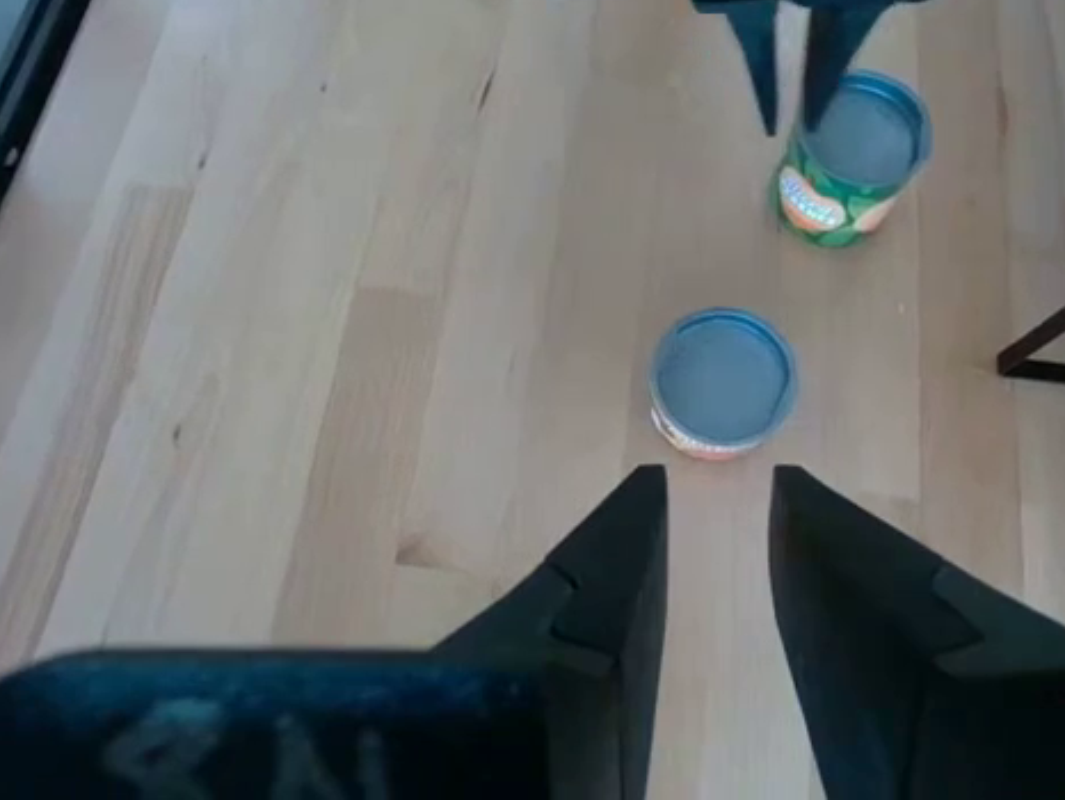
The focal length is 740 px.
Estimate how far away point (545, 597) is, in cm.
6.6
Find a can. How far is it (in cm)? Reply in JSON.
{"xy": [853, 161], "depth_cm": 33.3}
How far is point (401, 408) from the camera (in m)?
0.346
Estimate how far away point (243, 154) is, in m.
0.387
